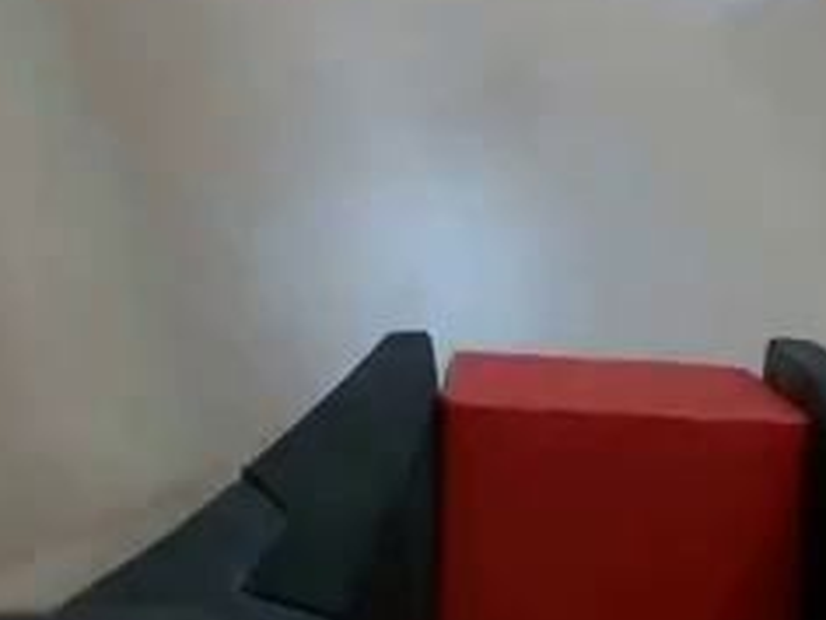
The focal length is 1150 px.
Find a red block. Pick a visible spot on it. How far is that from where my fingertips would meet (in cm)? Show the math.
Where the fingertips would meet: pixel (618, 394), depth ≈ 10.9 cm
Red block: pixel (617, 537), depth ≈ 8.8 cm
Ahead = object depth - fingertip depth = 8.8 - 10.9 = -2.1 cm
Right of the fingertips ≈ -0.2 cm
Down from the fingertips ≈ 0.7 cm
Total distance = √(ahead² + right² + down²) = √((-2.1)² + (-0.2)² + 0.7²) = 2.2 cm
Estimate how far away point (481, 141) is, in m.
0.155
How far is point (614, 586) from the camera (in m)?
0.088
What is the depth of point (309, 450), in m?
0.081
